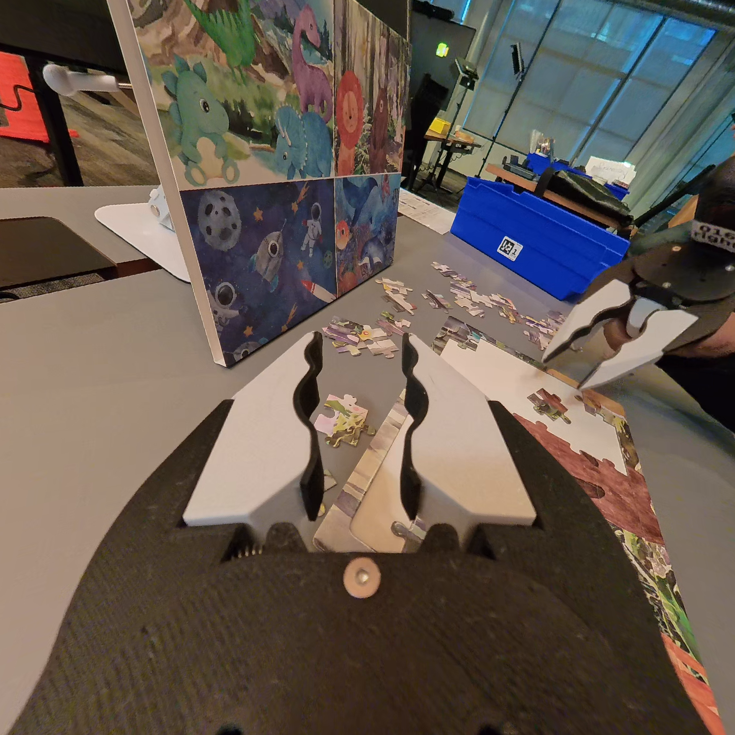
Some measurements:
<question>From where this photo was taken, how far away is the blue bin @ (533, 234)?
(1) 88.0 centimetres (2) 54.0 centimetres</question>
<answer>2</answer>
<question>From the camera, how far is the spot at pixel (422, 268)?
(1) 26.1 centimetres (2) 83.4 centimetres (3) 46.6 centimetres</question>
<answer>3</answer>
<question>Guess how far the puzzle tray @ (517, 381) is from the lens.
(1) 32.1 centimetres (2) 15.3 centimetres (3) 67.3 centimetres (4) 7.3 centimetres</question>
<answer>1</answer>
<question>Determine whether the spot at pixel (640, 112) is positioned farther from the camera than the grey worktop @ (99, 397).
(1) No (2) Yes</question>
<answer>2</answer>
